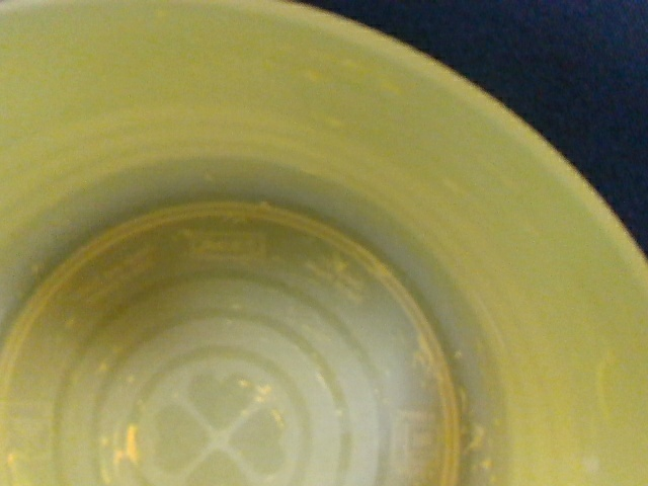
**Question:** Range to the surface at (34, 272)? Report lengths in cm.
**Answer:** 10.6 cm.

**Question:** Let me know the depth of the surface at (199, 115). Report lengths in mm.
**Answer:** Maybe 87 mm.

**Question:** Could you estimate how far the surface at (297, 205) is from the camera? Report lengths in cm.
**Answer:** Roughly 10.4 cm from the viewpoint.

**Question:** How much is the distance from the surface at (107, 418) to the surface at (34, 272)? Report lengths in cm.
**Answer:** Around 2.8 cm, point to point.

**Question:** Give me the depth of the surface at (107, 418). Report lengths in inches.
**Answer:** Roughly 4.2 in.

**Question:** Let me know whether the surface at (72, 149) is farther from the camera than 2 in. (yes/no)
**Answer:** Yes

